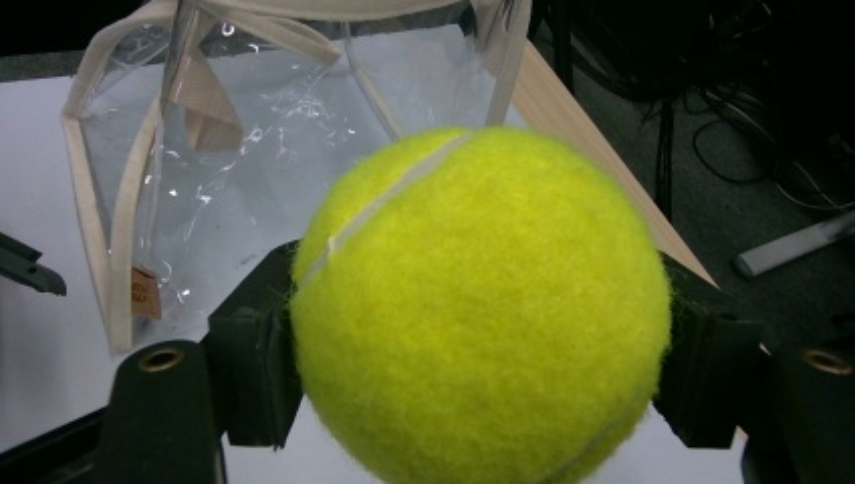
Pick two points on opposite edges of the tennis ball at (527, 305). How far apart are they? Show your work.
Actual span: about 6.0 cm
Edge pixels: (291, 305), (668, 305)
Apparent span = 668 - 291 = 377 px
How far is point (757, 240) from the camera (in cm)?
127.4
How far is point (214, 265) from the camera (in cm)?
30.9
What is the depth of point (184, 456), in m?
0.049
